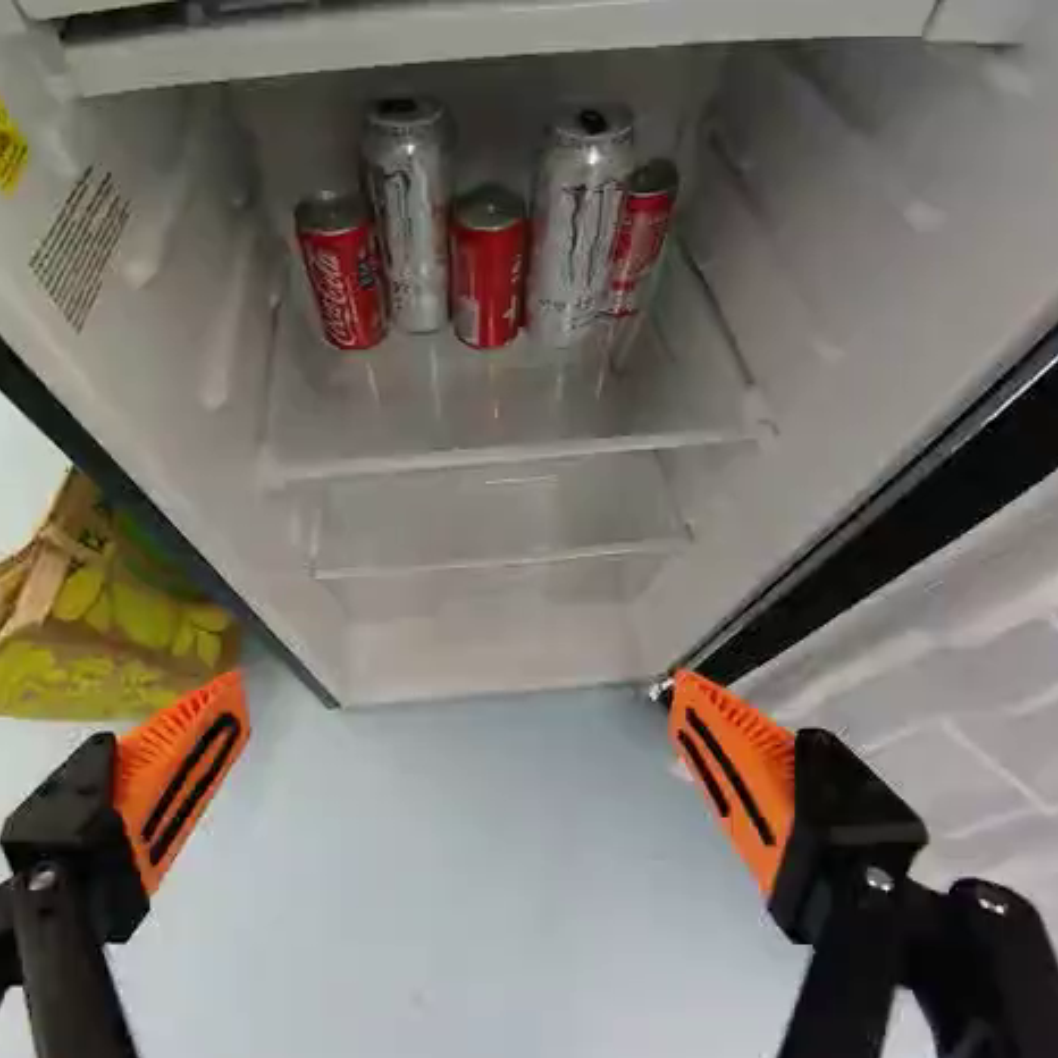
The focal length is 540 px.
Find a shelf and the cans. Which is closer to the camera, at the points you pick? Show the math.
Shelf: at (500, 414), depth ≈ 59.1 cm
Cans: at (491, 280), depth ≈ 40.5 cm
Comparison: 40.5 < 59.1
Closer: cans
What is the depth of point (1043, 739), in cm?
25.2
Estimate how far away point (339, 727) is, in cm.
71.0
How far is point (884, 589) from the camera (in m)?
0.341
